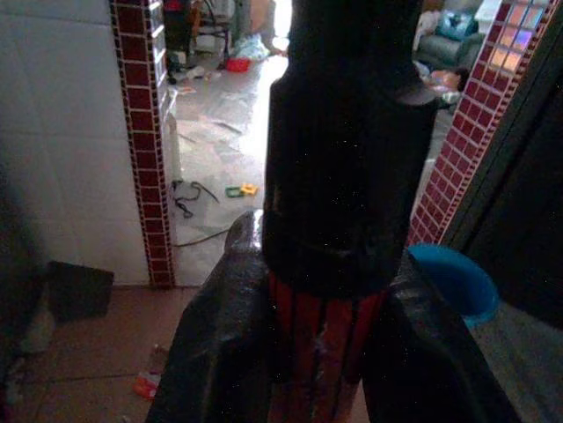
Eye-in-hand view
Find which of the point at (480, 166) and the point at (208, 210) lies farther from the camera. Format: JSON
Answer: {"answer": "point at (208, 210)"}
How far is the point at (88, 179) from me, looking through this camera in cm? Format: JSON
Answer: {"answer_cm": 84.3}
Between the point at (542, 73) and the point at (456, 268), which is nearer the lens? Format: JSON
Answer: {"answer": "point at (542, 73)"}
